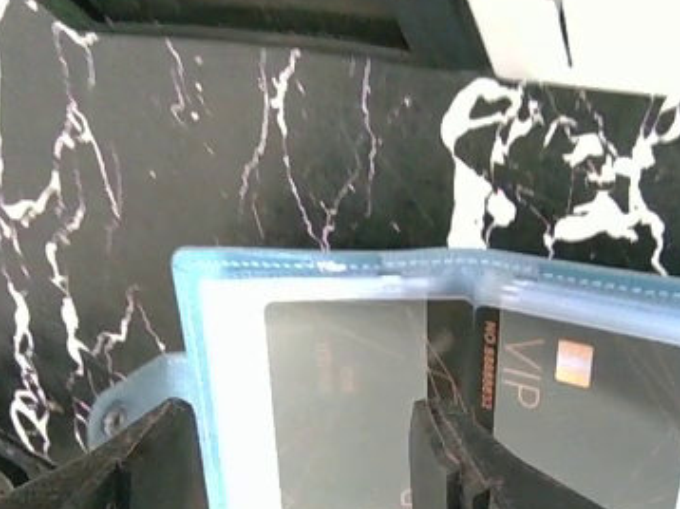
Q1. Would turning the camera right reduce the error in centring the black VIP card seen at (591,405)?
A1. Yes

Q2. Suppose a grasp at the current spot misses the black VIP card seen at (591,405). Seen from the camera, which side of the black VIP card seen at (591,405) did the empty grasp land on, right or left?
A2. Left

